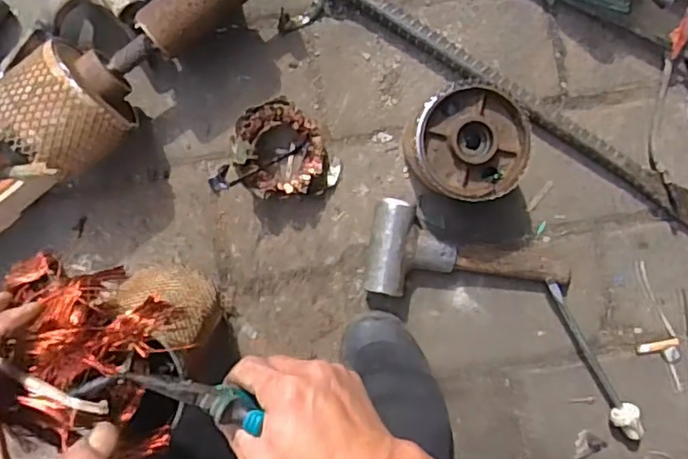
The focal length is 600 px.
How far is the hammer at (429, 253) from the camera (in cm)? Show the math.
Opposite edges: (369, 243), (569, 280)
Actual span across the view: about 19.5 cm
Apparent span = sqrt((569 - 369)^2 + (280 - 243)^2) = 203 px
Distance = focal length * actual span / apparent span = 600 * 19.5 / 203 = 57.6 cm
